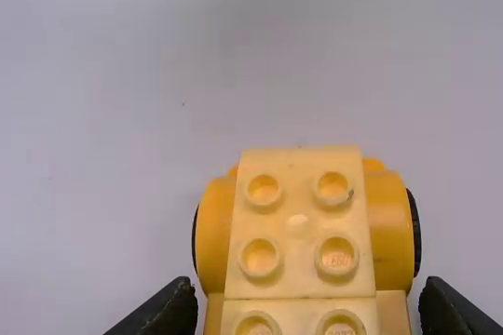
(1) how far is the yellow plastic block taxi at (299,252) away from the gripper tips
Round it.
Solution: 1 in.
